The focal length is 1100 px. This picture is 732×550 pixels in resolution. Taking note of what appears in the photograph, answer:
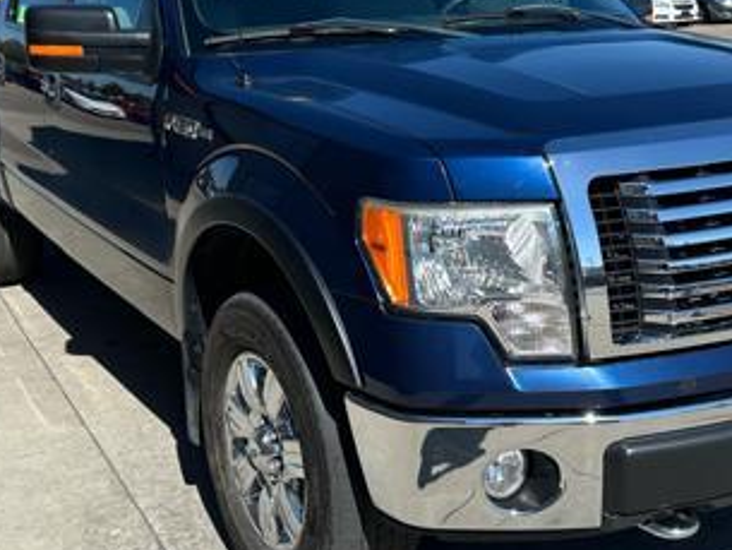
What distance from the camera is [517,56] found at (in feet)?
9.50

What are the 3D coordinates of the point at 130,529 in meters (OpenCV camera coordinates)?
(-0.71, 0.77, 3.51)

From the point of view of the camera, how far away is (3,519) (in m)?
3.63

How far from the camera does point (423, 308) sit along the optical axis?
7.47 feet

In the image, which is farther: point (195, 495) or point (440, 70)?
point (195, 495)

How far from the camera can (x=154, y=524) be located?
353 centimetres

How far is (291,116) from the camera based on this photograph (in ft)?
8.66

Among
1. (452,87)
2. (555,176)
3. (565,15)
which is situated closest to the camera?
(555,176)

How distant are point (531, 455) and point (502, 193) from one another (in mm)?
553

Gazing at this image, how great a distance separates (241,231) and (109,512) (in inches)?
51.0

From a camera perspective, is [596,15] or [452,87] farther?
[596,15]

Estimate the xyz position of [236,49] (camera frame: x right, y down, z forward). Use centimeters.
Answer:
(-38, -66, 320)

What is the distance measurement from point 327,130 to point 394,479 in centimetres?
78

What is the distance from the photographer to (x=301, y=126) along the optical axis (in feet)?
8.46

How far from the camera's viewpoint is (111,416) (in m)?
4.38

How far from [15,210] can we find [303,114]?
3.22 meters

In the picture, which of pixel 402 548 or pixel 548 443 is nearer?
pixel 548 443

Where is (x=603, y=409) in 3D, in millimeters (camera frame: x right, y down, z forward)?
(484, 271, 2257)

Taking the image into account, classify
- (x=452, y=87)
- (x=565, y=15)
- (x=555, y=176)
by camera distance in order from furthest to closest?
(x=565, y=15) → (x=452, y=87) → (x=555, y=176)

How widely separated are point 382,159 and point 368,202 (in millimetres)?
98

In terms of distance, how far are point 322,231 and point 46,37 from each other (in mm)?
1235

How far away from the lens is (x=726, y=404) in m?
2.32

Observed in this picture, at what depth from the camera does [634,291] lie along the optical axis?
2.27 metres
